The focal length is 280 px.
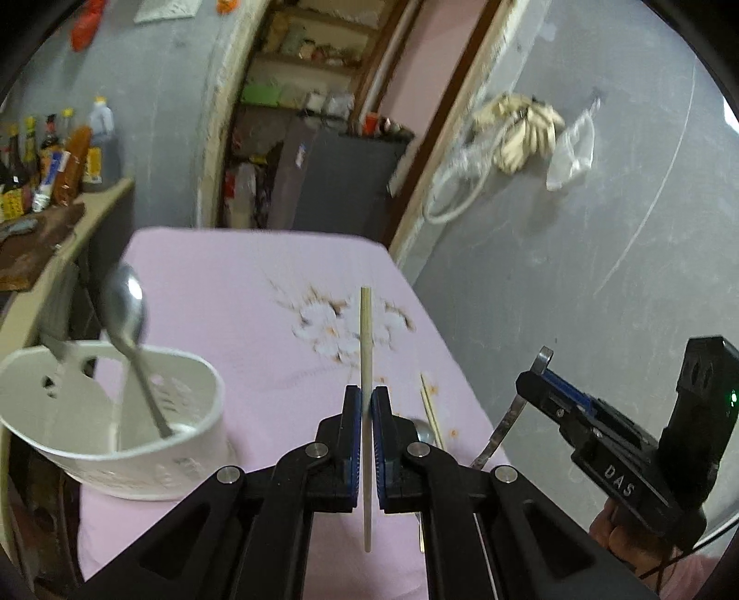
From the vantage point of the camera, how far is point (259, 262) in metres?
0.423

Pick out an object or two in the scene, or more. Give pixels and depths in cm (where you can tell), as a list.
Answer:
- white perforated utensil holder (139, 453): 9.6 cm
- steel spoon (127, 322): 12.7 cm
- single wooden chopstick (365, 342)
- desk (222, 285): 36.1 cm

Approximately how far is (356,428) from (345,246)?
0.479 m

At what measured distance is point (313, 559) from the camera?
6.77 inches

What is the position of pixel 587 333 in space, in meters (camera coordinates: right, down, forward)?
(0.556, 0.028, 0.551)

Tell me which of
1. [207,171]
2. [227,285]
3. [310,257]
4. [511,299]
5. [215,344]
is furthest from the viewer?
[511,299]

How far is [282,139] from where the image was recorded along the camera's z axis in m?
1.584

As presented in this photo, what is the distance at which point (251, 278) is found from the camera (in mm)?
393

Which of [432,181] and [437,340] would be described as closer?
[437,340]

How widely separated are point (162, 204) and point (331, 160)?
0.709m

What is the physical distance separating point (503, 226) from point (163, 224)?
1037 millimetres

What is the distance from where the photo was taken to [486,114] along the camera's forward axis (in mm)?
642

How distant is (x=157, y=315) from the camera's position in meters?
0.284

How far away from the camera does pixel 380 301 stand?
1.501 feet

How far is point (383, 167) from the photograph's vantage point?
1.170m

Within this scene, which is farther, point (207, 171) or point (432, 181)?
point (432, 181)

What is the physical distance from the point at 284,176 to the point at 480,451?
56.75 inches

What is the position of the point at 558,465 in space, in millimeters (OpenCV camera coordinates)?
(543, 402, 584)
